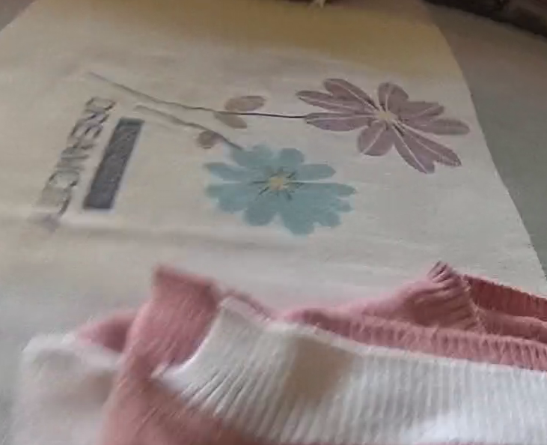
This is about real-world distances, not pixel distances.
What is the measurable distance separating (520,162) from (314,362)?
24.5 cm

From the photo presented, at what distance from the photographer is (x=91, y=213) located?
242mm

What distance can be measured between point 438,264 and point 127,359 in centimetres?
13.9

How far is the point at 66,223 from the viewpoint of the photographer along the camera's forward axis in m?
0.23

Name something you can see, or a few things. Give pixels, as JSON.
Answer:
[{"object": "white ribbed band", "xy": [466, 408]}]

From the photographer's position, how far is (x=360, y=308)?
210mm

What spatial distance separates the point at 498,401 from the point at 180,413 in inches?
4.21

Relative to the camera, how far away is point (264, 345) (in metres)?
0.17

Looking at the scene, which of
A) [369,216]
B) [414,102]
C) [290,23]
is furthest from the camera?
[290,23]

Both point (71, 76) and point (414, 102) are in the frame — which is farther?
point (414, 102)

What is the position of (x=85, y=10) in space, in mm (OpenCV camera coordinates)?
(-151, -169, 402)

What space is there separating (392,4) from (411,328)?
1.399ft

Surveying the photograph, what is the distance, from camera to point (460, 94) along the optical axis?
40.3 centimetres

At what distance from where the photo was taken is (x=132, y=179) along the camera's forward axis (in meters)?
0.27

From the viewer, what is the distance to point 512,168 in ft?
1.11

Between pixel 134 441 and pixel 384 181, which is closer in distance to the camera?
pixel 134 441

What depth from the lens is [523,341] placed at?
0.21 metres

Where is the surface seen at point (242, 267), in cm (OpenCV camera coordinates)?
(-1.3, 1.8, 23.4)
